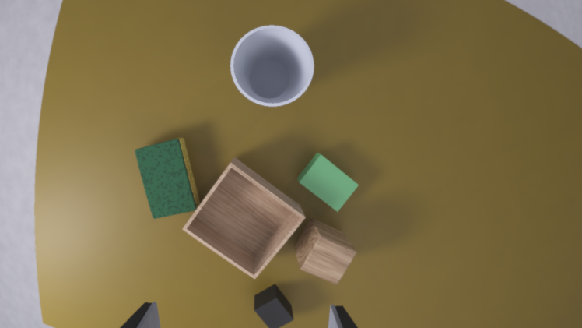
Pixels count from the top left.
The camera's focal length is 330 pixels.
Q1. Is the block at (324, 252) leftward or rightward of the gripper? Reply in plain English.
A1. In this image, the block at (324, 252) sits on the gripper's right.

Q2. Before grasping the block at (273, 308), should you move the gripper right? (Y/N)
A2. Y

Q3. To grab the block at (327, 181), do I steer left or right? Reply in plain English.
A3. To bring the tool in line with the block at (327, 181), nudge it right.

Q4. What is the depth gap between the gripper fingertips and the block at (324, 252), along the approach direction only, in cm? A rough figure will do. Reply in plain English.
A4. The remaining forward travel before the fingers are even with the block at (324, 252) is 25 cm.

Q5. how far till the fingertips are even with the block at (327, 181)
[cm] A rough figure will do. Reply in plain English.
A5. Measured along the approach axis, the fingertips are short of the block at (327, 181) by 30 cm.

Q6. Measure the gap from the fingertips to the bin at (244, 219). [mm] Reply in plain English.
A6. The distance separating the bin at (244, 219) from the fingertips is 329 mm.

